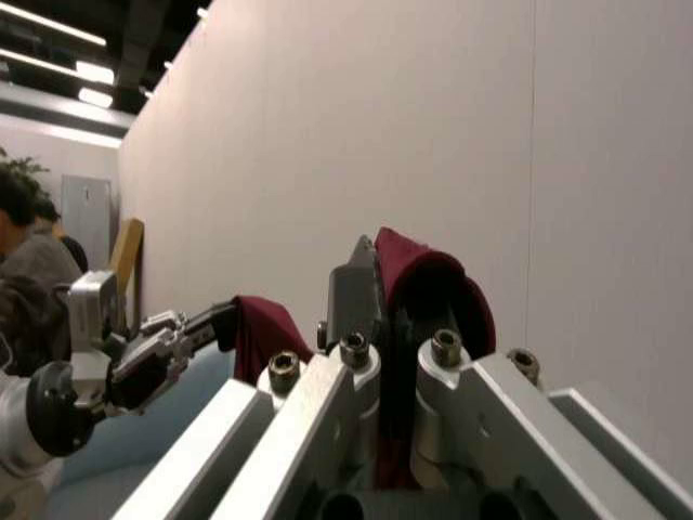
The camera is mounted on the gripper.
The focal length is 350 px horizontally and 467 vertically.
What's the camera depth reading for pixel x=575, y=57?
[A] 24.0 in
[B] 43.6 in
A
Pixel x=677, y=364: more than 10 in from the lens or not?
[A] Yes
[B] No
A
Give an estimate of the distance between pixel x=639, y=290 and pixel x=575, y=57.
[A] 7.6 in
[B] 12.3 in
B
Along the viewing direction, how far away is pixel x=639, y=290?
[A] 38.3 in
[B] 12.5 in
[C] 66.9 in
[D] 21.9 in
D
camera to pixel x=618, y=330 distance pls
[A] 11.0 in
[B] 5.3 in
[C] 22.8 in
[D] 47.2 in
C
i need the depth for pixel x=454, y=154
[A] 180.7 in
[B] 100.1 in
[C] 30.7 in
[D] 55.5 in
C
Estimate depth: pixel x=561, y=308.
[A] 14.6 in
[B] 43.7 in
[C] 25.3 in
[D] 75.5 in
C
